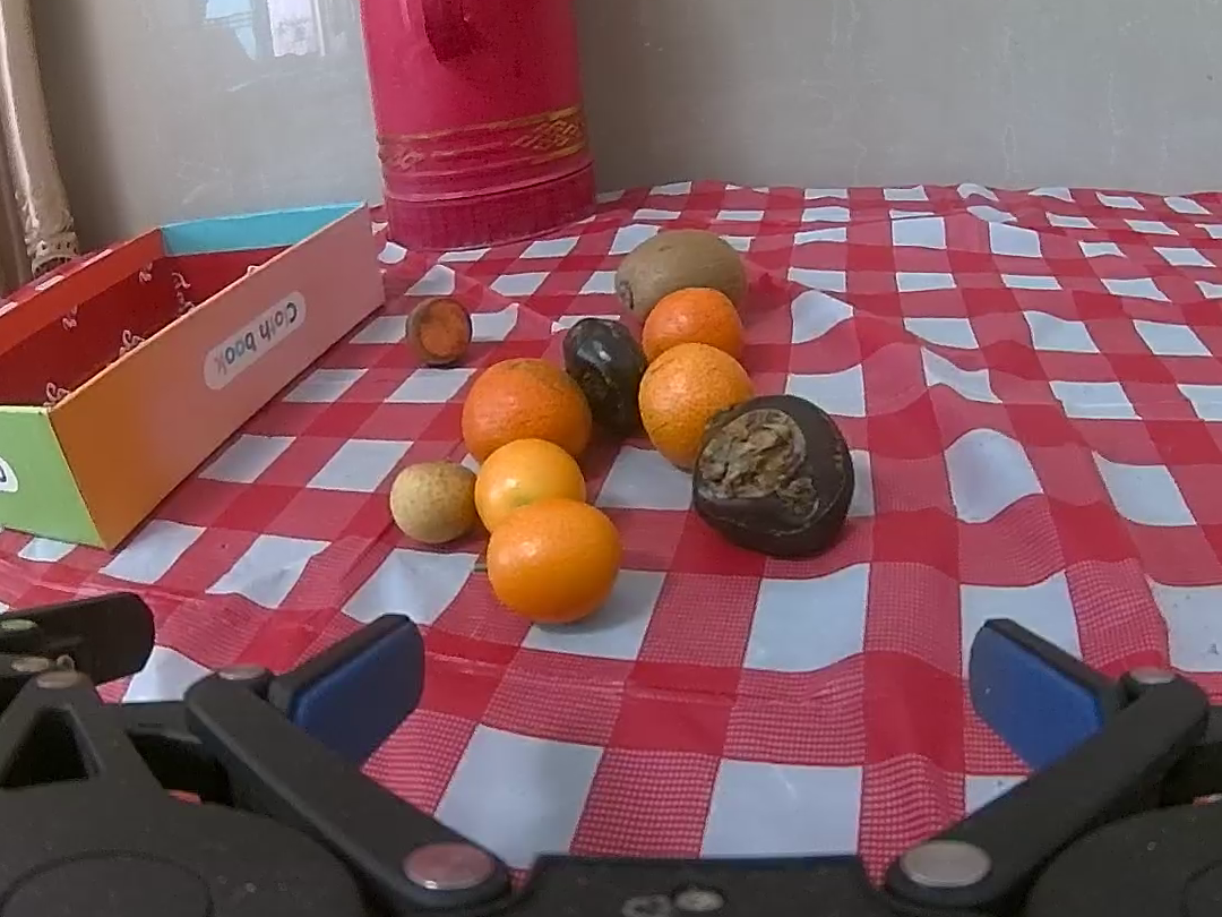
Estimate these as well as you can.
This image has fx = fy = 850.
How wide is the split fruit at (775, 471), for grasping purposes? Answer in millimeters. 43 millimeters
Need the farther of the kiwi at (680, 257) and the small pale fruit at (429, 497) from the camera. The kiwi
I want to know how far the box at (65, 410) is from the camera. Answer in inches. 8.7 inches
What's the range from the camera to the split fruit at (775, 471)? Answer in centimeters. 22.2 centimeters
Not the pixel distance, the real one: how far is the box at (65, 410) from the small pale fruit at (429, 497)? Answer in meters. 0.135 meters
